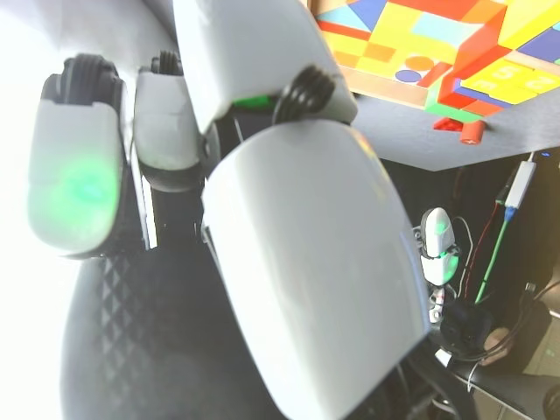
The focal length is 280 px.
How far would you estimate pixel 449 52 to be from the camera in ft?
0.786
